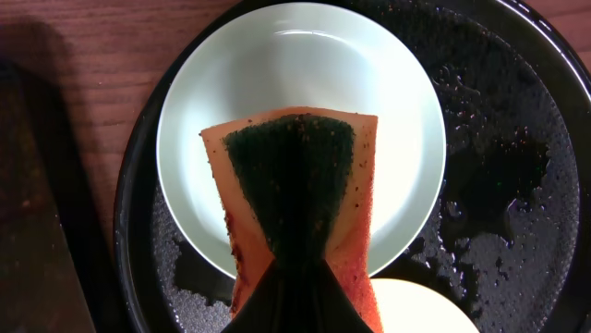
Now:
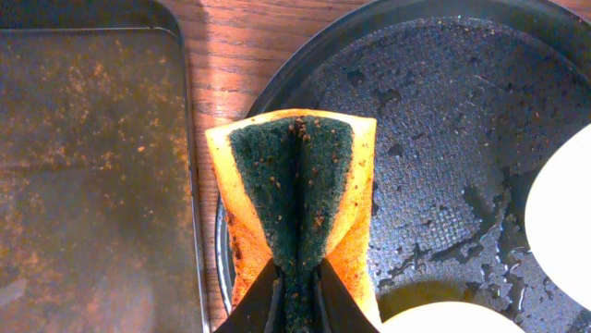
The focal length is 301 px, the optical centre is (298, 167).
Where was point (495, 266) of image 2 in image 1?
[441, 258]
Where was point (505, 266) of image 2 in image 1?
[452, 255]
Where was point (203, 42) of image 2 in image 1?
[73, 76]
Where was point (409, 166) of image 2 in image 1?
hidden
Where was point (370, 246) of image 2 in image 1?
hidden
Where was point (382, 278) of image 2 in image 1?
hidden
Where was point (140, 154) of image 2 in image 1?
[27, 208]
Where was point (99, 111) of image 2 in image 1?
out of view
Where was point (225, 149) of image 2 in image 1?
moved
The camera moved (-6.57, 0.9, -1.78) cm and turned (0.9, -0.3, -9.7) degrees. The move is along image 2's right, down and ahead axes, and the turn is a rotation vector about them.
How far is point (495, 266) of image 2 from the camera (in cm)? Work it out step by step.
Same point in image 1: (441, 258)
Lens distortion: small
With the camera's turn undone = (441, 258) rotated by (-0.9, 0.3, 9.7) degrees = (426, 287)
Parallax in x = 426 - 495 = -69 px
Pixels from centre = 426 - 298 = 128 px
Depth = (focal length × move right - pixels from centre × move ahead) / parallax = (301 × (-6.57) - 128 × (-1.78)) / (-69) = (-1977.57 - (-227.84)) / (-69) = -1749.73 / (-69) = 25.4 cm
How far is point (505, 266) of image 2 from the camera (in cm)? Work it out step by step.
Same point in image 1: (452, 255)
Lens distortion: small
With the camera's turn undone = (452, 255) rotated by (-0.9, 0.3, 9.7) degrees = (437, 285)
Parallax in x = 437 - 505 = -68 px
Pixels from centre = 437 - 298 = 139 px
Depth = (focal length × move right - pixels from centre × move ahead) / parallax = (301 × (-6.57) - 139 × (-1.78)) / (-68) = (-1977.57 - (-247.42)) / (-68) = -1730.15 / (-68) = 25.4 cm
